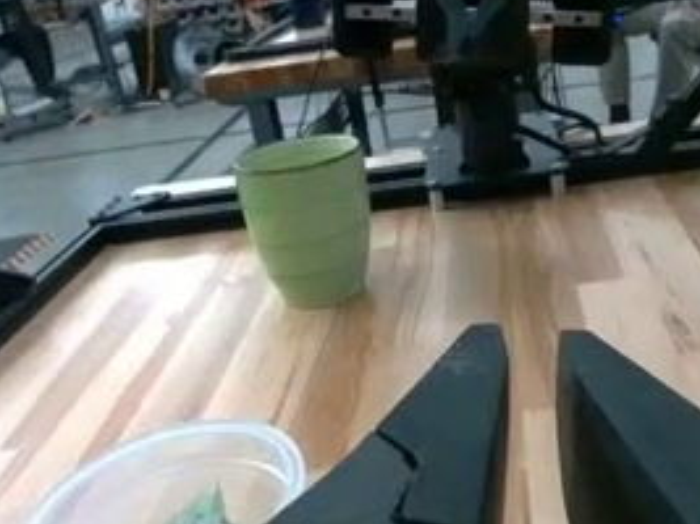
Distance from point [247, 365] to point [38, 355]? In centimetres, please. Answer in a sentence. The distance is about 17.2 cm.
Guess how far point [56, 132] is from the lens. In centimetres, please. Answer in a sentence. It's roughly 490.8 cm from the lens.
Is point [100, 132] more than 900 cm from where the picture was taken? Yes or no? No.
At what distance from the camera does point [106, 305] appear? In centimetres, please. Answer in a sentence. It's roughly 67.7 cm from the lens.
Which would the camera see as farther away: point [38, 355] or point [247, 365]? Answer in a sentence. Point [38, 355] lies farther out.
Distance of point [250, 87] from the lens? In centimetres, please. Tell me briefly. About 162.2 cm.
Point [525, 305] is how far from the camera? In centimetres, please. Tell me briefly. 53.5 cm or so.
